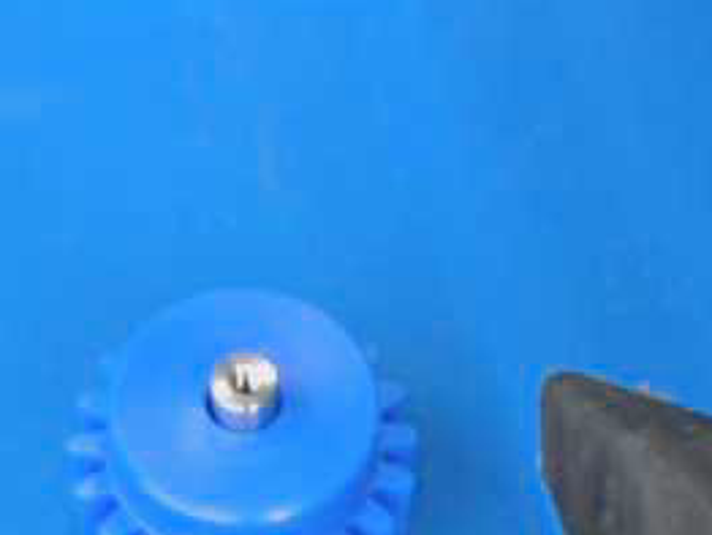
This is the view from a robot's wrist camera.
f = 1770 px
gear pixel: column 245, row 479
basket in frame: no
